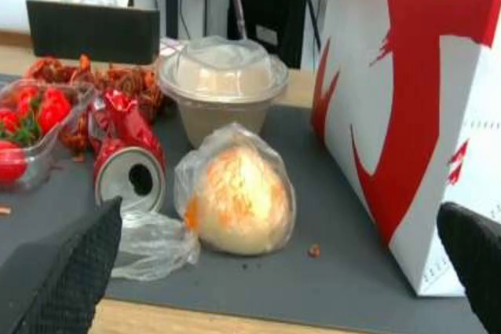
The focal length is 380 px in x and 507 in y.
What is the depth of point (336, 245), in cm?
32.2
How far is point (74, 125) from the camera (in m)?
0.414
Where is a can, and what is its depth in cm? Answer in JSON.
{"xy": [128, 171], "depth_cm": 34.9}
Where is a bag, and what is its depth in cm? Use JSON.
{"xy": [471, 24], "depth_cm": 22.2}
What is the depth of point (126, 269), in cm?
28.6
